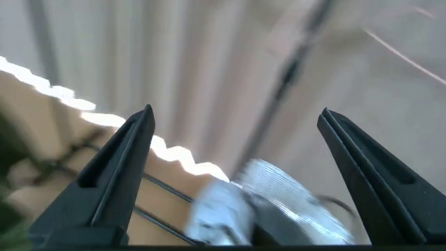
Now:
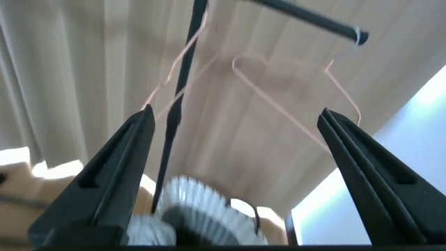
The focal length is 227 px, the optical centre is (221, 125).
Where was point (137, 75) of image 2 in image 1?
[239, 45]
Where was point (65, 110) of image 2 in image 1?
[162, 78]
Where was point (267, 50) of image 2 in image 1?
[398, 26]
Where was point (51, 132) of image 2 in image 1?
[144, 97]
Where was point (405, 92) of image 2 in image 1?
out of view
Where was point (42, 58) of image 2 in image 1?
[157, 20]
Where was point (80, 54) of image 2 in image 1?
[191, 16]
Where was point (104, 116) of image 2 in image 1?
[195, 88]
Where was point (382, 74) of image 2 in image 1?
out of view
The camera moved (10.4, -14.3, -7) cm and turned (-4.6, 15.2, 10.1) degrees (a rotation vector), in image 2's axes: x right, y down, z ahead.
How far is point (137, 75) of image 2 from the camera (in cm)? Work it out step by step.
Same point in image 1: (239, 45)
Lens distortion: small
With the camera's turn undone = (239, 45) rotated by (4.6, -15.2, -10.1) degrees = (161, 25)
Shift in y = 25 − 75 = -50 px
Pixels from centre = 25 − 125 = -100 px
Depth = (focal length × move down − pixels from centre × move ahead) / shift = (227 × (-14.3) − (-100) × (-7)) / (-50) = (-3246.1 − 700) / (-50) = -3946.1 / (-50) = 78.9 cm
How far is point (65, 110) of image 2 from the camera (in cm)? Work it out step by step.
Same point in image 1: (162, 78)
Lens distortion: small
With the camera's turn undone = (162, 78) rotated by (4.6, -15.2, -10.1) degrees = (79, 70)
Shift in y = 70 − 110 = -40 px
Pixels from centre = 70 − 125 = -55 px
Depth = (focal length × move down − pixels from centre × move ahead) / shift = (227 × (-14.3) − (-55) × (-7)) / (-40) = (-3246.1 − 385) / (-40) = -3631.1 / (-40) = 90.8 cm
